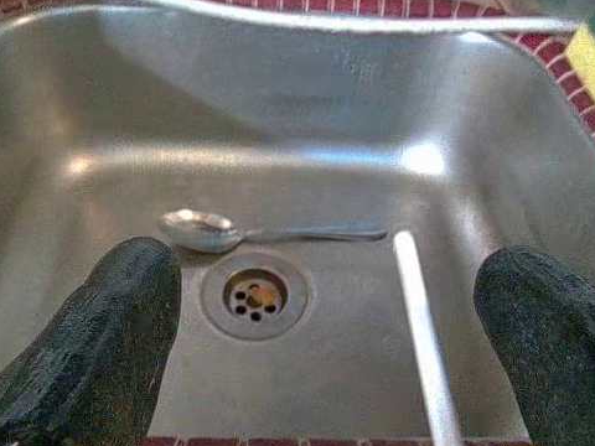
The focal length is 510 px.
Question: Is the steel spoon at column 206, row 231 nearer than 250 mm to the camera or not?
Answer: No

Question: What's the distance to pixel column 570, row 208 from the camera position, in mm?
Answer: From where the picture was taken, pixel column 570, row 208 is about 310 mm away.

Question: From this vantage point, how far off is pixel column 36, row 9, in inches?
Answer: Measured from the camera, pixel column 36, row 9 is 13.9 in away.

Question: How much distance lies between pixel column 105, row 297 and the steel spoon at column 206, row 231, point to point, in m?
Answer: The Euclidean distance from pixel column 105, row 297 to the steel spoon at column 206, row 231 measures 0.329 m.

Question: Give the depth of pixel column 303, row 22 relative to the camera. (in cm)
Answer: In this image, the depth of pixel column 303, row 22 is roughly 36.3 cm.

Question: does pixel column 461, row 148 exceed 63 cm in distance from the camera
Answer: No

